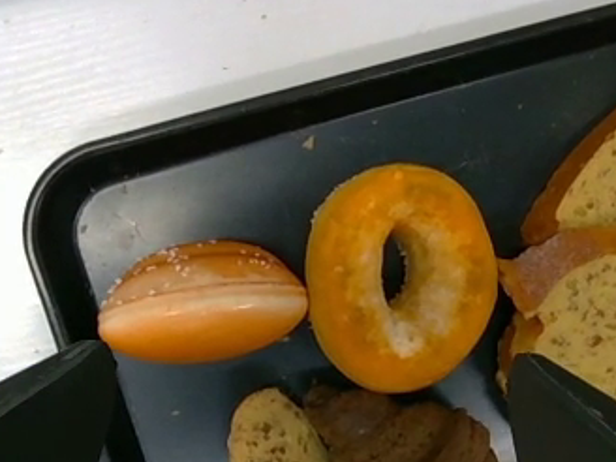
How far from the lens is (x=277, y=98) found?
1.037 feet

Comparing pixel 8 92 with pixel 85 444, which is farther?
pixel 8 92

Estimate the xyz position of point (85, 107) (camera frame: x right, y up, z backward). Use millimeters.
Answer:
(-96, 53, -327)

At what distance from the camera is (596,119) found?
1.176 ft

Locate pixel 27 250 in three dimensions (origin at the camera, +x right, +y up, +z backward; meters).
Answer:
(-0.113, -0.008, -0.302)

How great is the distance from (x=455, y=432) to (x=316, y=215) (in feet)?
0.36

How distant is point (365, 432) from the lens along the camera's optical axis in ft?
1.02

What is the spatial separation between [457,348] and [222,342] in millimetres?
101

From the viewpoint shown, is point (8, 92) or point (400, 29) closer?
point (8, 92)

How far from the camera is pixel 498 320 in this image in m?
0.35

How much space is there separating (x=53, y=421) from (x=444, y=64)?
0.26 m

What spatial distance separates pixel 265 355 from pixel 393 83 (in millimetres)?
135

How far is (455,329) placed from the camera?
0.31m

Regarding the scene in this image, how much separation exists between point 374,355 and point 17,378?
203mm

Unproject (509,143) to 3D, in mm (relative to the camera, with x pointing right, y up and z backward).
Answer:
(97, 41, -353)

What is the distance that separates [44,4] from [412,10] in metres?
0.16

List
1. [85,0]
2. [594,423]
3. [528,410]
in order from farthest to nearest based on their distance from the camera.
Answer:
[85,0] > [528,410] > [594,423]

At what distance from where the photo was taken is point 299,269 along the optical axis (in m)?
0.34

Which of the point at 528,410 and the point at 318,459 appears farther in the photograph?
the point at 318,459

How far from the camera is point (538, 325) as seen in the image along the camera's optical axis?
31.6 centimetres

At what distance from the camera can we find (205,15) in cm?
33.3

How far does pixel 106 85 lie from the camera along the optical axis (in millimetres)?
328

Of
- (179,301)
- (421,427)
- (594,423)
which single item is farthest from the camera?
(421,427)
